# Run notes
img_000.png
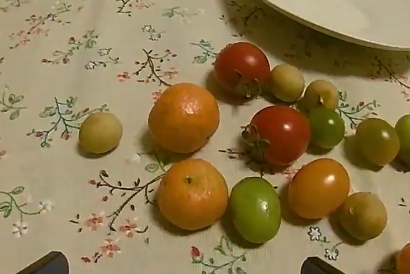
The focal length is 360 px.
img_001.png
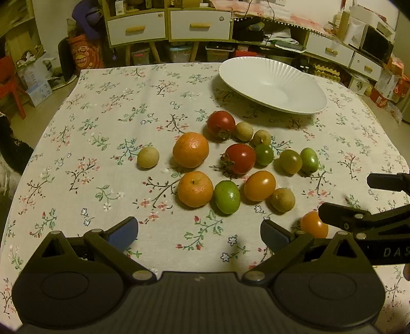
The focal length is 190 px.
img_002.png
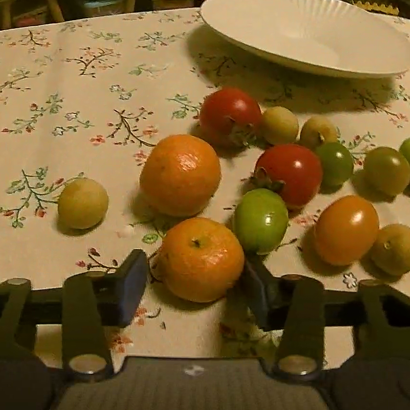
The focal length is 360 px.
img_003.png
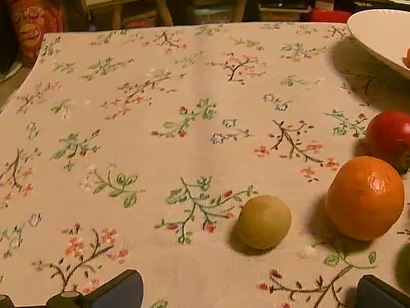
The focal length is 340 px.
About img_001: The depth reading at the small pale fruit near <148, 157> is 9 inches.
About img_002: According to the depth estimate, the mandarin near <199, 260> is 6 inches from the camera.
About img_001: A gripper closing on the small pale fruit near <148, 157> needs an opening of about 1 inch.
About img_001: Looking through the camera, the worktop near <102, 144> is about 10 inches away.
